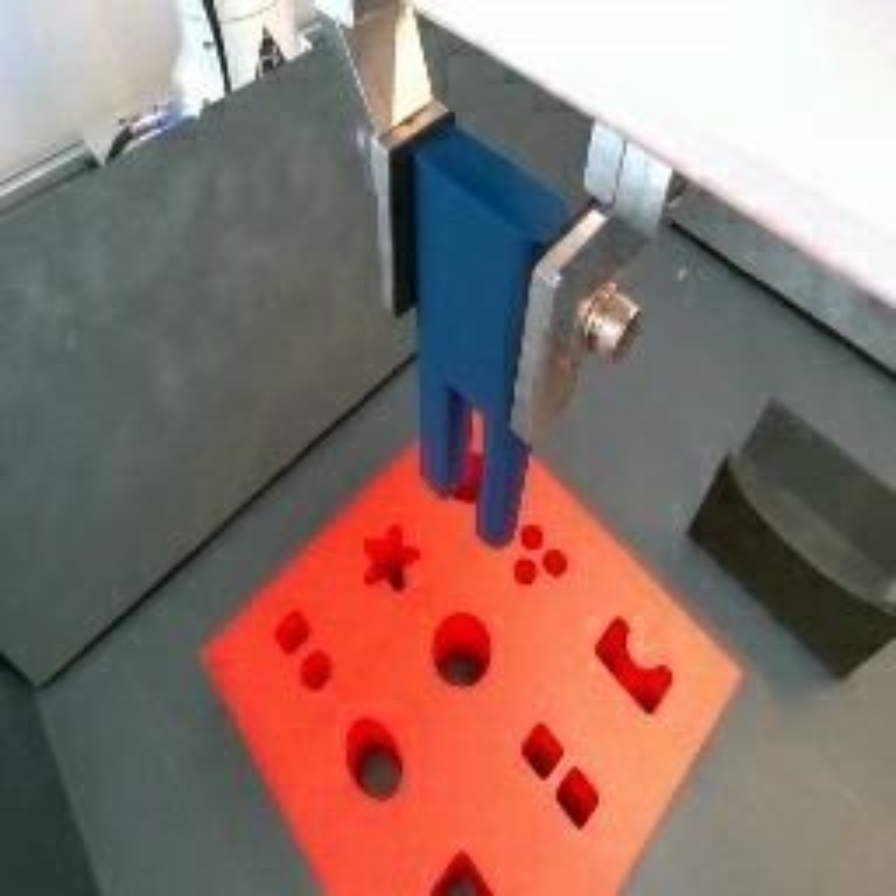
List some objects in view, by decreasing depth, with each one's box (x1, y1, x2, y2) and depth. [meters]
- dark gray block: [690, 402, 896, 676], 0.408 m
- red board with holes: [206, 448, 738, 896], 0.314 m

